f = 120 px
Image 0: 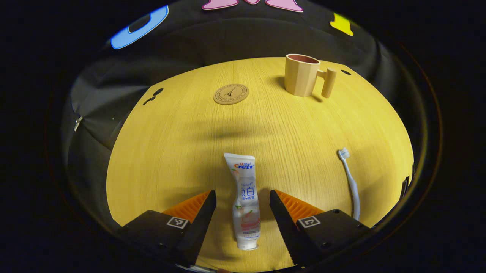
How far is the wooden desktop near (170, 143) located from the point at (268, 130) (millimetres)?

196

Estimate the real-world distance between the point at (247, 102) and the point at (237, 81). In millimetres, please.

114

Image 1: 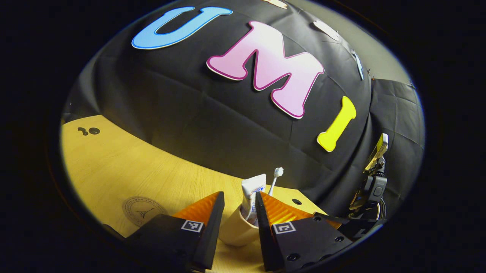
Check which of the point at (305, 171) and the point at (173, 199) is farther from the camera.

point at (305, 171)

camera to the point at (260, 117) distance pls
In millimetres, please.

362

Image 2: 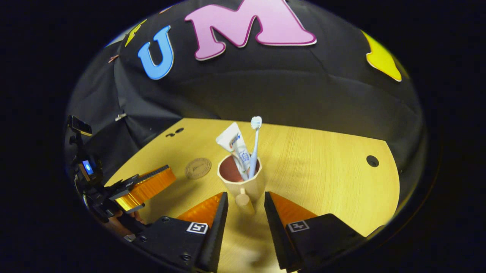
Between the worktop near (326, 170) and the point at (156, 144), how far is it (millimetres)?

736

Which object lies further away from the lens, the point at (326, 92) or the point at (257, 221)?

point at (326, 92)

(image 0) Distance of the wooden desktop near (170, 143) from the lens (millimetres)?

222

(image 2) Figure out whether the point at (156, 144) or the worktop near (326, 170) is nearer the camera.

worktop near (326, 170)

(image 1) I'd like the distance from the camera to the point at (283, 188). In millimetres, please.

565

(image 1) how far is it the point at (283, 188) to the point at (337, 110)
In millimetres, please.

512

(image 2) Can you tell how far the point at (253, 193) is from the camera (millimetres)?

193

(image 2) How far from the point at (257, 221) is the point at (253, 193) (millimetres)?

69

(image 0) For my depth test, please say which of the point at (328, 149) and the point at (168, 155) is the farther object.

point at (168, 155)

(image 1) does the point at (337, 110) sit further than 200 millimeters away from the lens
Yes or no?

yes

